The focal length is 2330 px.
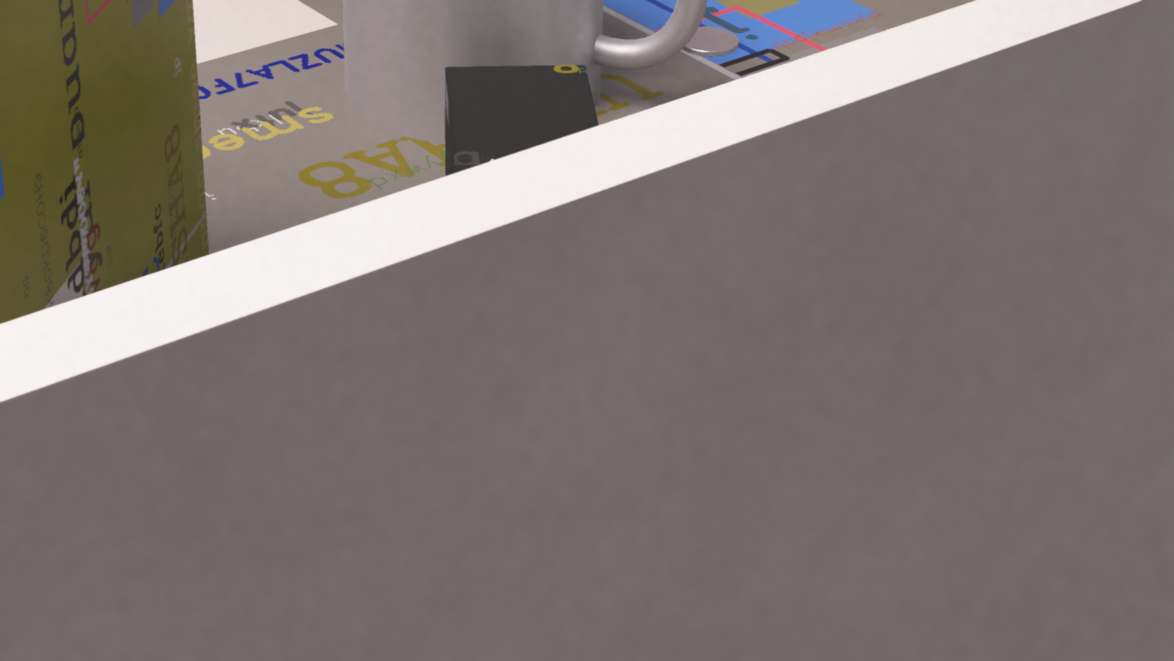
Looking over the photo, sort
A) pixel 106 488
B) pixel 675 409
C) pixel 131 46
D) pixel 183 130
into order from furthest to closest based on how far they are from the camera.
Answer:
pixel 183 130 > pixel 131 46 > pixel 675 409 > pixel 106 488

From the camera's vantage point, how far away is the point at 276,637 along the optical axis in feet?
1.323

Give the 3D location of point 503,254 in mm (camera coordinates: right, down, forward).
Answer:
(-14, -13, 399)

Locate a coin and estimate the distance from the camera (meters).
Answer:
[712, 42], 0.845 meters

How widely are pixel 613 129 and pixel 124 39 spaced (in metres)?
0.189

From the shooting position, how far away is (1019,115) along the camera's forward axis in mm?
477

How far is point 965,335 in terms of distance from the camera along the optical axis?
0.498 m

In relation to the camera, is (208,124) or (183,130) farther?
(208,124)

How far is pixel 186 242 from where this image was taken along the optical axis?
2.090 ft

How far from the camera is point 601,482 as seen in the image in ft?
1.449

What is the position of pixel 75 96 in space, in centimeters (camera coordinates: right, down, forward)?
(-11.9, -5.5, 54.5)

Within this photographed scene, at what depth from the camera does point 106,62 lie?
1.841 feet

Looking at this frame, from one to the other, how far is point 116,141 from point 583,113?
0.178m

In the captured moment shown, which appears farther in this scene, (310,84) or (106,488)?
(310,84)

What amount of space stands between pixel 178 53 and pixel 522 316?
0.772 feet

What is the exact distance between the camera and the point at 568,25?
0.766 m

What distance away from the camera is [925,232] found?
18.63 inches

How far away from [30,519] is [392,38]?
0.423 metres
